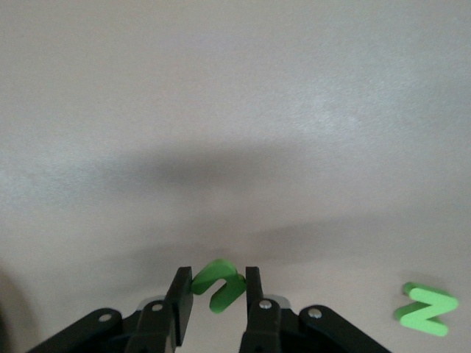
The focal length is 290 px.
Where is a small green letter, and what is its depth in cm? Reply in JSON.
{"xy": [221, 290], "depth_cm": 14.2}
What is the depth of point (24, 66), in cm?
20.2
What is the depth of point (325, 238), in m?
0.198
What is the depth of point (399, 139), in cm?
18.5
